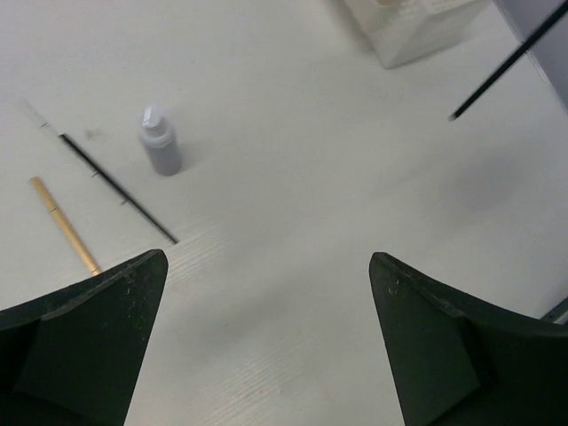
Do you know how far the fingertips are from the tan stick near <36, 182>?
I estimate 31.0 cm.
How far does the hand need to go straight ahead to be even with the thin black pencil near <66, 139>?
About 20.5 cm.
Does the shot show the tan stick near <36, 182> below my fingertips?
No.
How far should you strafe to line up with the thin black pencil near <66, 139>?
About 21.7 cm left, I think.
